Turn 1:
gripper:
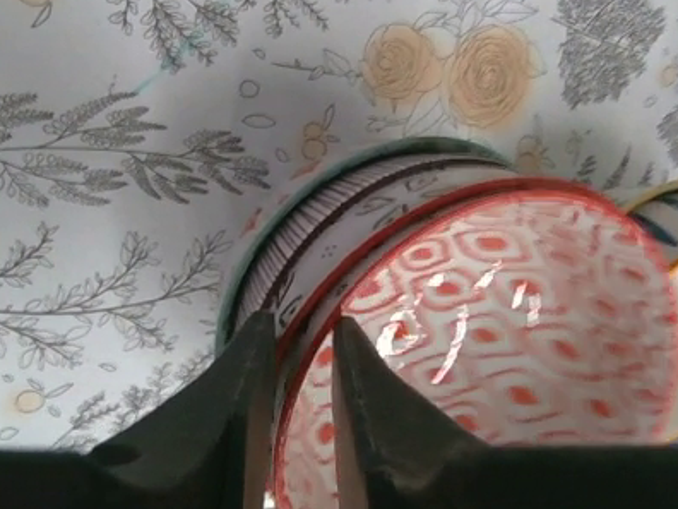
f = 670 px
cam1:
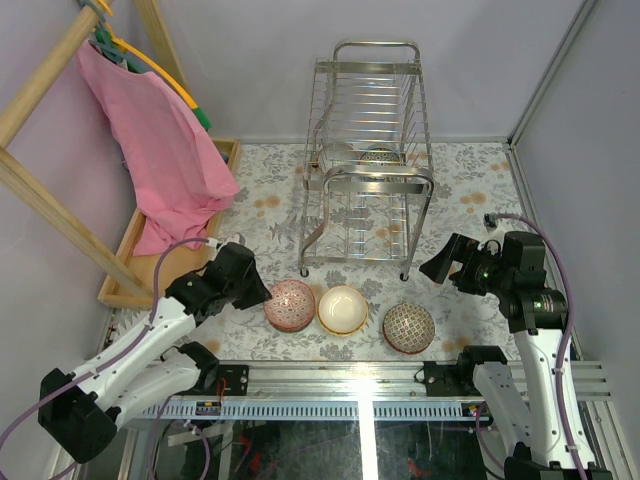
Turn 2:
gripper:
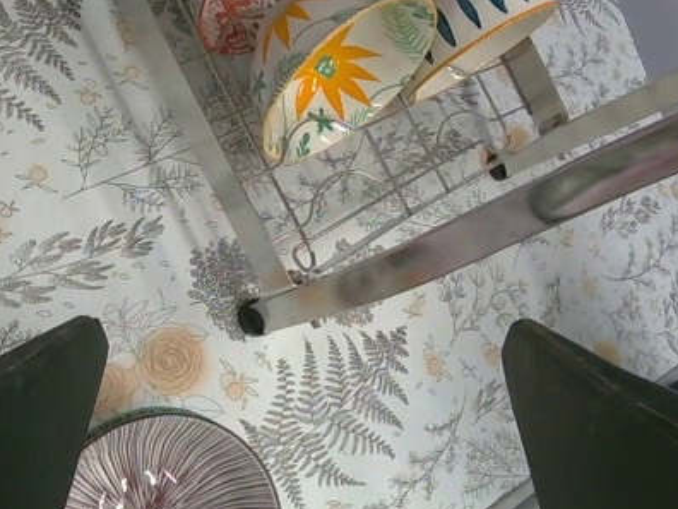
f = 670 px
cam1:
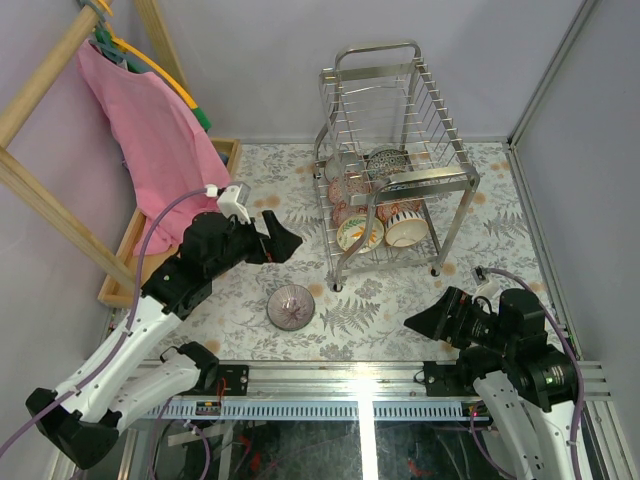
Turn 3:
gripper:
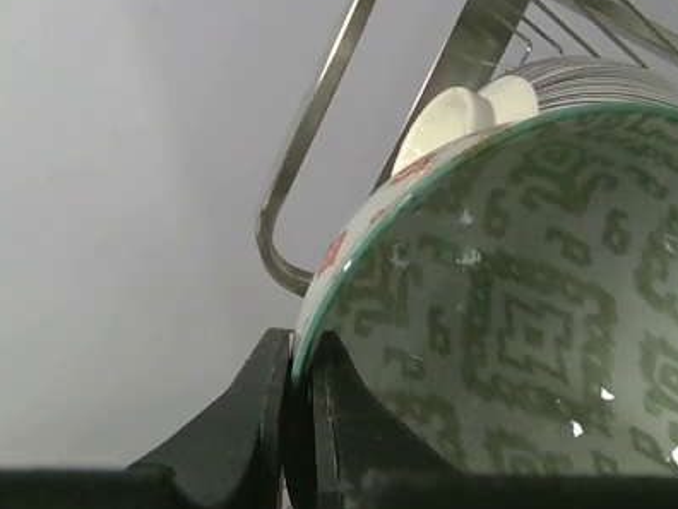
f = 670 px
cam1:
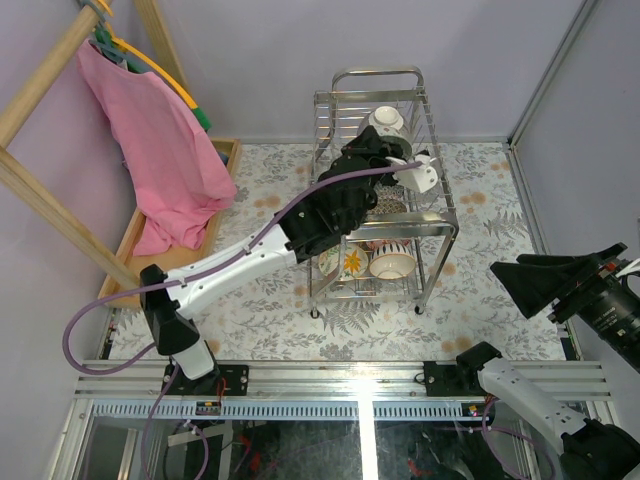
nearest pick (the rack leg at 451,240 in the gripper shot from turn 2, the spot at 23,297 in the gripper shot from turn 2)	the rack leg at 451,240 in the gripper shot from turn 2
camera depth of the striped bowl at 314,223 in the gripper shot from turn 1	15.8cm
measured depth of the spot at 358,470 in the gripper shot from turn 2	43.3cm
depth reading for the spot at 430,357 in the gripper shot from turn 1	20.4cm
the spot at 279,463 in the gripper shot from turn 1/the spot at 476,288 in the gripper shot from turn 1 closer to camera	the spot at 279,463 in the gripper shot from turn 1
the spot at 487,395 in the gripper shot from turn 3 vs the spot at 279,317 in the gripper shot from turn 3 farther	the spot at 279,317 in the gripper shot from turn 3
